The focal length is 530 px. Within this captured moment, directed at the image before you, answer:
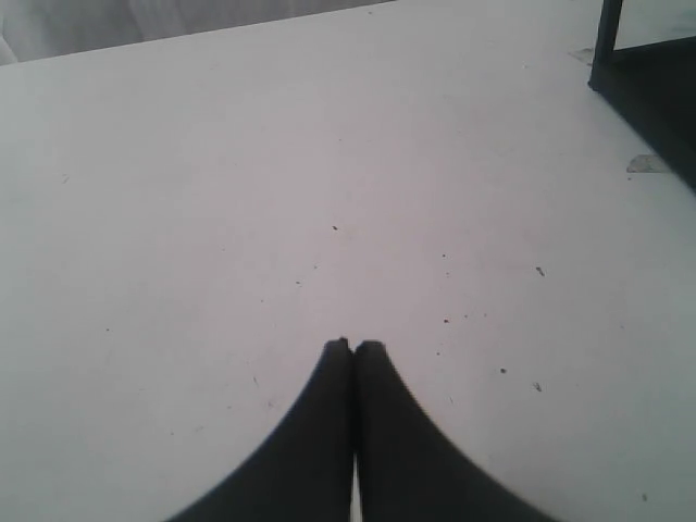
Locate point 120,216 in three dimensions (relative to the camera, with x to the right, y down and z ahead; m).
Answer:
(-0.183, -0.016, 0.436)

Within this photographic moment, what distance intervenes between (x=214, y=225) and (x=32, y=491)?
20.4cm

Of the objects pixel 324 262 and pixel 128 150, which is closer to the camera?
pixel 324 262

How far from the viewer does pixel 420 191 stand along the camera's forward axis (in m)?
0.41

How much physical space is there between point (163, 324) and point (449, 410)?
184 mm

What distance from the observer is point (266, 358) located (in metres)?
0.30

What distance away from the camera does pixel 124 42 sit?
78.8 centimetres

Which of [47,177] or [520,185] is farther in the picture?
[47,177]

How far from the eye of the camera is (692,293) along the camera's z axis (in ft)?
0.98

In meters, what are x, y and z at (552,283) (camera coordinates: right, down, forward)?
(0.123, 0.027, 0.319)

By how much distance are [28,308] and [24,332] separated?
0.02m

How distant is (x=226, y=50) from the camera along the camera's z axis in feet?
2.15

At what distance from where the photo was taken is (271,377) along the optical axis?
29.2cm

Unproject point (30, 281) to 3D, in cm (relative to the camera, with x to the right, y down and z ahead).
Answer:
(-22.6, 3.2, 38.9)

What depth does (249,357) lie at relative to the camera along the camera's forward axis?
305 millimetres

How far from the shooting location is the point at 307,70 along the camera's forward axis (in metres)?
0.59

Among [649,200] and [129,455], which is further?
[649,200]

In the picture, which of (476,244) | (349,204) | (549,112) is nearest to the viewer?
(476,244)

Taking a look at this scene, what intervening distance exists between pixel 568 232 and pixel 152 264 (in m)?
0.29

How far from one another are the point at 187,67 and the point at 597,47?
43.5 centimetres

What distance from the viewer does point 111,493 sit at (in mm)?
256

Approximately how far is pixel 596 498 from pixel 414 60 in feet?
1.50

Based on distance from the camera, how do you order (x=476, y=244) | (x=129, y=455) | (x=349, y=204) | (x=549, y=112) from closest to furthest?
(x=129, y=455) < (x=476, y=244) < (x=349, y=204) < (x=549, y=112)
